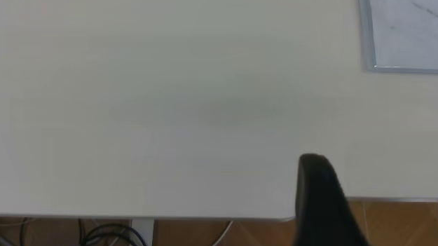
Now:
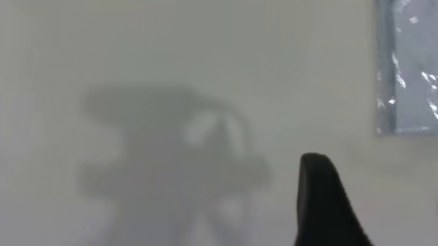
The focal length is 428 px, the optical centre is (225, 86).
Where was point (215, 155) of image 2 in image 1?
[239, 74]
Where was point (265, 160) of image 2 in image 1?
[275, 80]
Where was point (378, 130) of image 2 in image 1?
[362, 66]
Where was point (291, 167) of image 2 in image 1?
[295, 87]
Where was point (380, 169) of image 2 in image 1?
[364, 93]
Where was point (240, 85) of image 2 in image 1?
[259, 32]
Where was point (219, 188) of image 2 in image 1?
[240, 95]
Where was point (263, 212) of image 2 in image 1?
[274, 115]
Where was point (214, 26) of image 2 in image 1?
out of view
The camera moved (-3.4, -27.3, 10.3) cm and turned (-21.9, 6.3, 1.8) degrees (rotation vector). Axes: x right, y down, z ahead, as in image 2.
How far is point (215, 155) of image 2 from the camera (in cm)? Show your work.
Match in image 1: (239, 74)
Lens distortion: small
Without the rotation = (239, 74) rotated by (21.9, -6.3, -1.8) degrees = (187, -100)
Parallax in y = -100 − 155 = -255 px
Pixels from centre = -100 − 86 = -186 px
Depth = (focal length × move down − pixels from centre × move ahead) ÷ parallax = (428 × (-27.3) − (-186) × 10.3) ÷ (-255) = (-11684.4 − (-1915.8)) ÷ (-255) = -9768.6 ÷ (-255) = 38.3 cm
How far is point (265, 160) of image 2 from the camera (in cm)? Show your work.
Match in image 1: (275, 80)
Lens distortion: small
Without the rotation = (275, 80) rotated by (21.9, -6.3, -1.8) degrees = (226, -94)
Parallax in y = -94 − 160 = -254 px
Pixels from centre = -94 − 86 = -180 px
Depth = (focal length × move down − pixels from centre × move ahead) ÷ parallax = (428 × (-27.3) − (-180) × 10.3) ÷ (-254) = (-11684.4 − (-1854)) ÷ (-254) = -9830.4 ÷ (-254) = 38.7 cm
